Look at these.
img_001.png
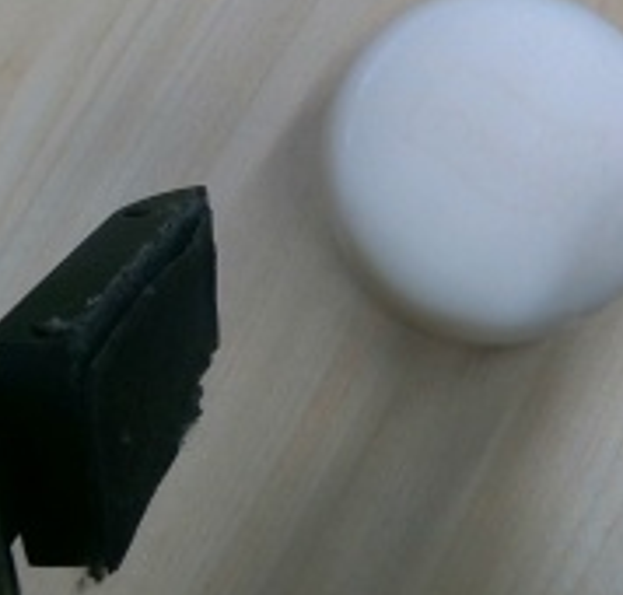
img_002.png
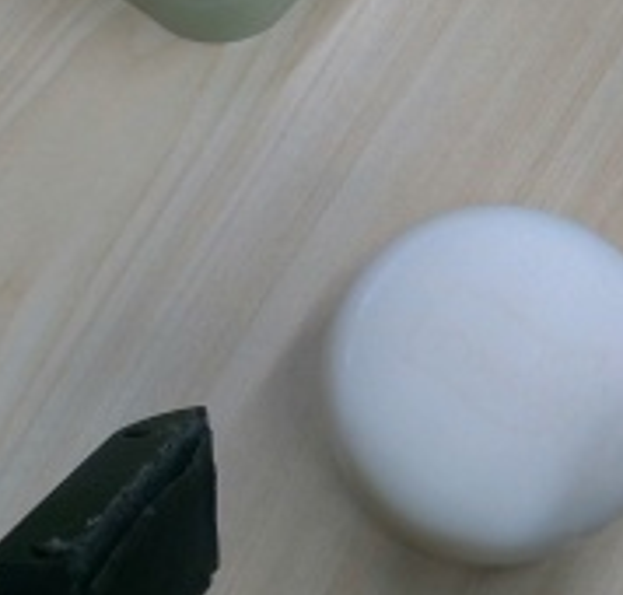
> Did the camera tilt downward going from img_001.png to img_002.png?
No
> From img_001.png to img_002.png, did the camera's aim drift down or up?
Up
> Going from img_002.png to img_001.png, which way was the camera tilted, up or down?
Down
